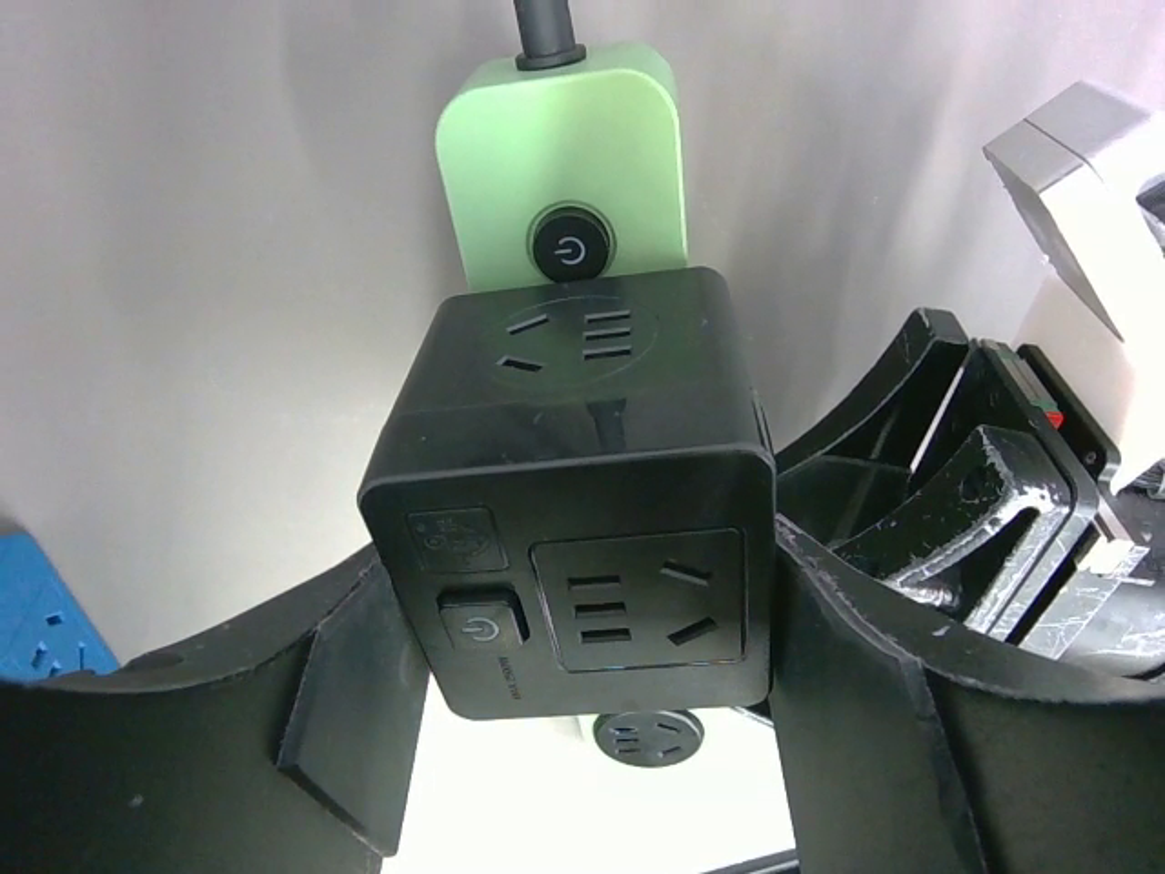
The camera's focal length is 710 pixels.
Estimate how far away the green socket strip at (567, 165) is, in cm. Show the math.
Real span: about 4.4 cm
Opposite edges: (443, 180), (680, 153)
Span in the image = sqrt((680 - 443)^2 + (180 - 153)^2) = 239 px
Distance = focal length * real span / span in the image = 710 * 4.4 / 239 = 13.1 cm
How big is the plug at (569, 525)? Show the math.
Real span: about 7.8 cm
Opposite edges: (551, 286), (584, 713)
Span in the image = sqrt((584 - 551)^2 + (713 - 286)^2) = 428 px
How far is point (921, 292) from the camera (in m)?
0.261
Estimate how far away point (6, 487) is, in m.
0.180
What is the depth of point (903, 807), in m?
0.073
